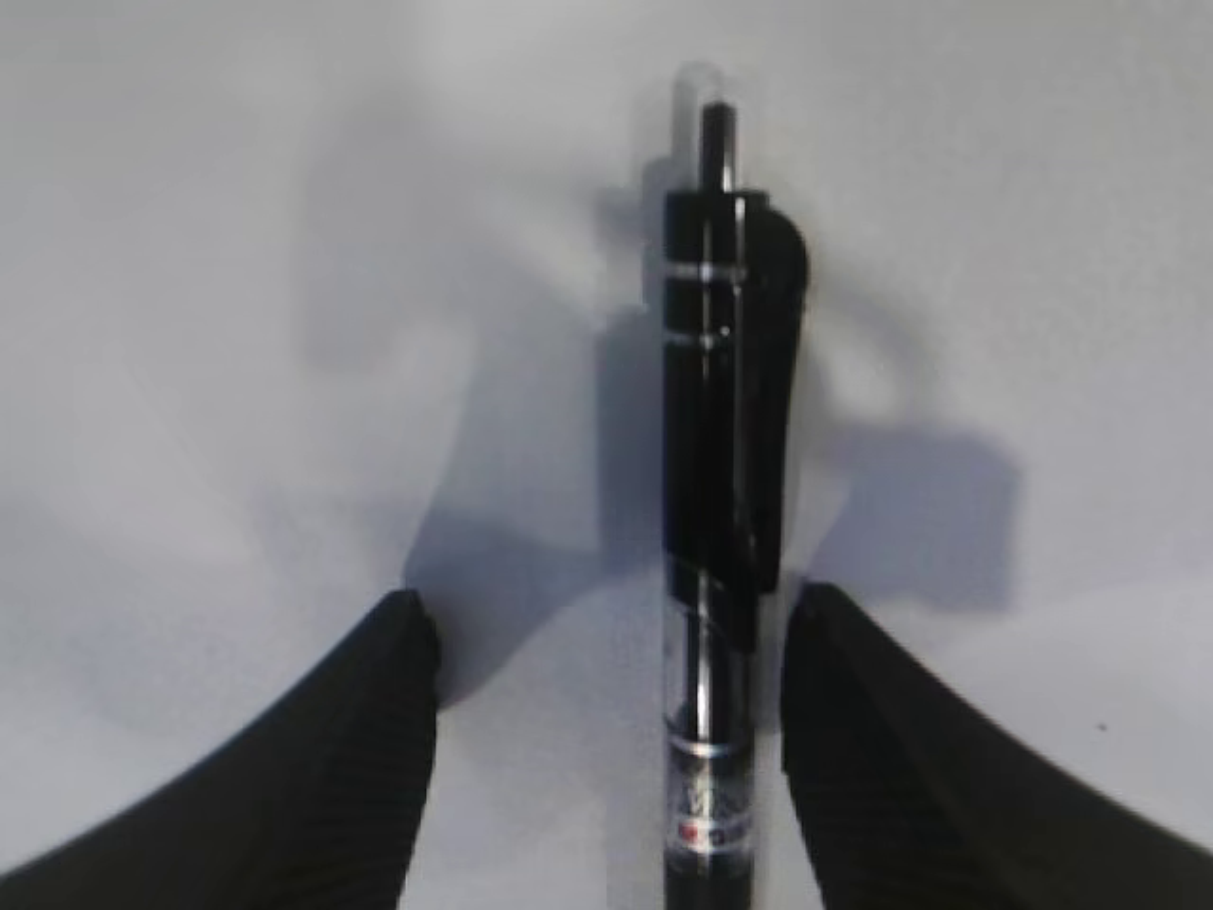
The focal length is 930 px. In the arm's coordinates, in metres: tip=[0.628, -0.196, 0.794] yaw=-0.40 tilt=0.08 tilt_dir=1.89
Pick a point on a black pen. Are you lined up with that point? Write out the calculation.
Black pen: at (734, 254)
Going straight down, the gripper lands at: (601, 613)
Offset right in the picture: about 0.014 m
Offset up in the picture: about 0.047 m
Picture right, in the arm's axes = (cos(yaw), sin(yaw)) = (cos(-0.40), sin(-0.40)) = (0.921, -0.389)
Picture up, in the arm's axes = (-sin(yaw), cos(yaw)) = (0.389, 0.921)
Move = offset right * picture right + offset up * picture up = 0.014 * (0.921, -0.389) + 0.047 * (0.389, 0.921) = (0.031, 0.038) m
Goal = tip + move = (0.628, -0.196) + (0.031, 0.038) = (0.659, -0.158) m
Distance to move = sqrt(0.031^2 + 0.038^2) = 0.049 m
Lined up (within 0.02 m)? 0.049 >= 0.02, so no
